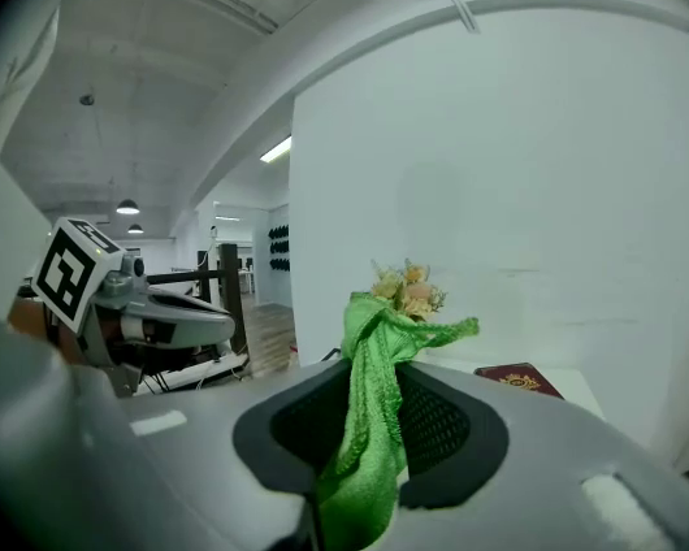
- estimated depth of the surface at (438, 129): 50 cm
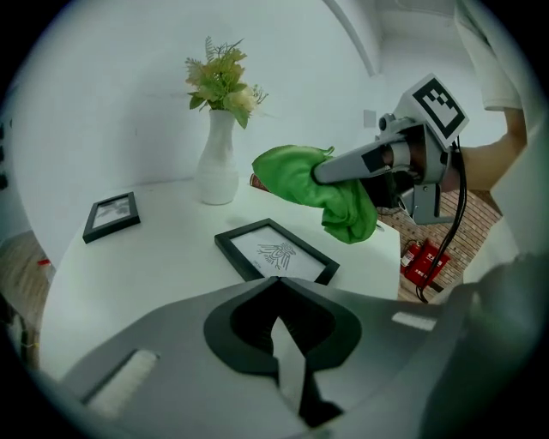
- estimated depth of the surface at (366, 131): 119 cm
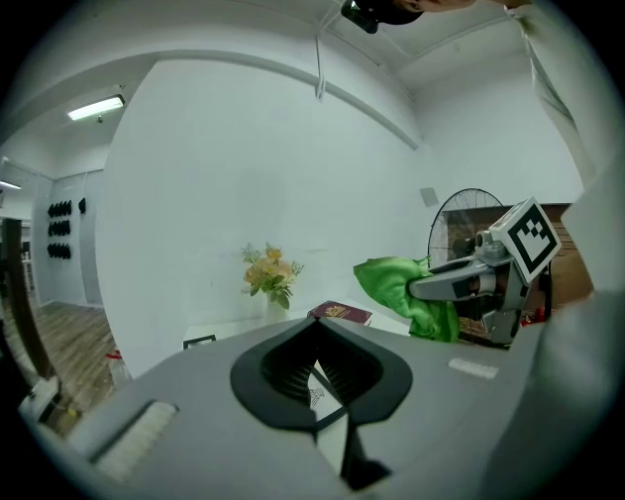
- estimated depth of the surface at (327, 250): 75 cm
